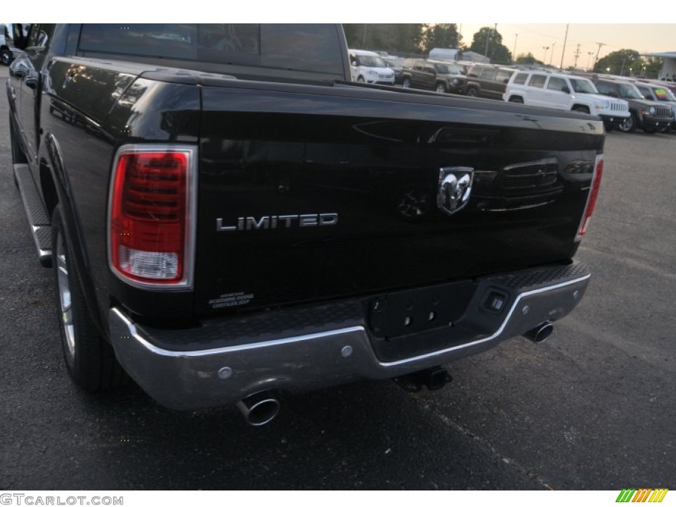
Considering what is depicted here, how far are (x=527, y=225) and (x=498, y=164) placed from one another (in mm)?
441

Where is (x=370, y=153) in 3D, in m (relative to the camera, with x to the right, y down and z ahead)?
(0.12, -0.36, 2.23)

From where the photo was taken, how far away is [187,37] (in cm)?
380

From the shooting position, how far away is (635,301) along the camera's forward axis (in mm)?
4895

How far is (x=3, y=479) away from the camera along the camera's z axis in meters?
2.37

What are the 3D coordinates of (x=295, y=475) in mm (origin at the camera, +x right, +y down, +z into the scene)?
(-177, 927, 2568)

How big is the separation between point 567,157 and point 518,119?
414 millimetres

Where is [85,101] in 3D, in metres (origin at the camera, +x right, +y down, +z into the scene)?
(-0.98, -0.59, 2.39)

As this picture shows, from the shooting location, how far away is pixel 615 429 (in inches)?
122

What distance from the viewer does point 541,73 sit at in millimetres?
21317

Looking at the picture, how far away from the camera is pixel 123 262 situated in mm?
2044

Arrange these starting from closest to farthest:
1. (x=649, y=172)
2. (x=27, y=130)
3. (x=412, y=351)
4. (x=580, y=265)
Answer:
(x=412, y=351) → (x=580, y=265) → (x=27, y=130) → (x=649, y=172)

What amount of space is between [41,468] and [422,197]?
73.4 inches

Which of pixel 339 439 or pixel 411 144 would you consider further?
pixel 339 439

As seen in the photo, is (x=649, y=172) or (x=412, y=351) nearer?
(x=412, y=351)

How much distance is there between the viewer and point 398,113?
2.26 meters

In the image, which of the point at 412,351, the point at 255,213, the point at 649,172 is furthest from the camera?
the point at 649,172

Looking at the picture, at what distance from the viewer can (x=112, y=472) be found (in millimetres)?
2477

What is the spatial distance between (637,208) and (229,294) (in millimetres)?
7872

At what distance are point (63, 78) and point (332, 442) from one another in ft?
6.86

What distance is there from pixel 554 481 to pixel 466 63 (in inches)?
1398

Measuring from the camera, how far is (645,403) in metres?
3.36

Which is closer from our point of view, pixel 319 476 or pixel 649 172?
pixel 319 476
